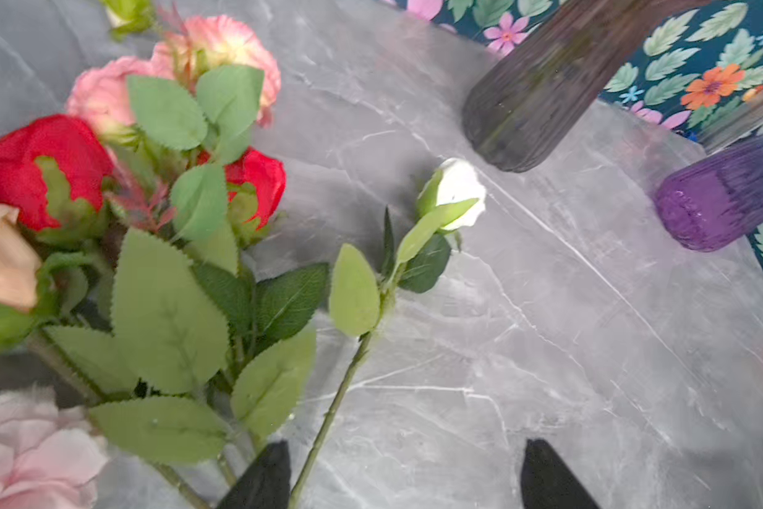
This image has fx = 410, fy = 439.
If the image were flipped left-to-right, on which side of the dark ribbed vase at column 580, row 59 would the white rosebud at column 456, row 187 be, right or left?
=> right
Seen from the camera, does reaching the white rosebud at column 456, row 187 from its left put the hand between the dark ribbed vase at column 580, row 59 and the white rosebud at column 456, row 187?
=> no
